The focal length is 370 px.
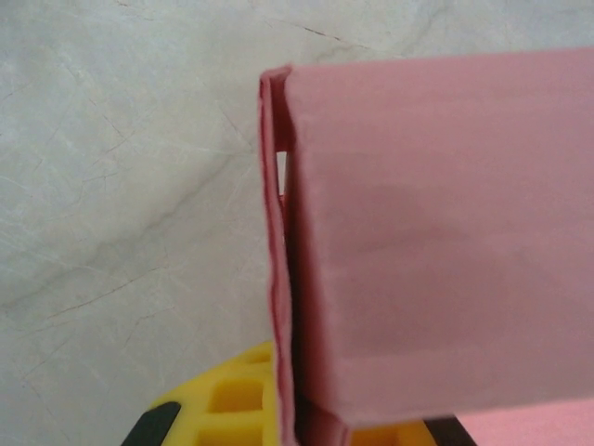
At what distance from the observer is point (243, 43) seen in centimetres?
16.8

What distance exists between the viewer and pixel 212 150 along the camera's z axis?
0.498 ft

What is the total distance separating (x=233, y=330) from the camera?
0.132 metres

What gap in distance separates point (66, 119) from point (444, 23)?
0.588 feet

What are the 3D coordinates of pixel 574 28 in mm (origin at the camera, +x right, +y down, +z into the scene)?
(138, -96, 177)

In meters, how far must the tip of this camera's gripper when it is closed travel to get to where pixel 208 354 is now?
0.049

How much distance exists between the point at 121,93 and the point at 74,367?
112 mm

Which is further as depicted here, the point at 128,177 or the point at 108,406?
the point at 128,177

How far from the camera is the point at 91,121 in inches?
6.04

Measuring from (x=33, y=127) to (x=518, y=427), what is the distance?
22.2 centimetres

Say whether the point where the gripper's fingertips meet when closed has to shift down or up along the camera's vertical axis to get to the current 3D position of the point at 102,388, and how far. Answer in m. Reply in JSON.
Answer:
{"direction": "down", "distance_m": 0.022}

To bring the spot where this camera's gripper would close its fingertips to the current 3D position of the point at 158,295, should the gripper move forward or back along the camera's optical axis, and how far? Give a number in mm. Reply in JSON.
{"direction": "forward", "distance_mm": 42}

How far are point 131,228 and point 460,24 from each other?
178mm

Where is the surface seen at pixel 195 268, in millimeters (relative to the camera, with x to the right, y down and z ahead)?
(-36, 17, 138)

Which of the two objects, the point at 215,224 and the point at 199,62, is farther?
the point at 199,62

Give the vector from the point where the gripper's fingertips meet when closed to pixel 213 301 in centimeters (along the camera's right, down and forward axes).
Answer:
(-3.0, -0.7, 4.2)

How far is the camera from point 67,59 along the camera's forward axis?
0.162m

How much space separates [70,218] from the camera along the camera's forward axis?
0.463 ft

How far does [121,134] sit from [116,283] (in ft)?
0.206

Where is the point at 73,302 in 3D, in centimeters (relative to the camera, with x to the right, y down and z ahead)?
(-8.0, 2.9, 13.2)

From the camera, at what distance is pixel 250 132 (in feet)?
0.508

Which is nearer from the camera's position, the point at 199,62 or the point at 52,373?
the point at 52,373

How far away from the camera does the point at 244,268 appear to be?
0.454 feet

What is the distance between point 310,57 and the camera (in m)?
0.166

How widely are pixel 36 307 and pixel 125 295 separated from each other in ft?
0.105
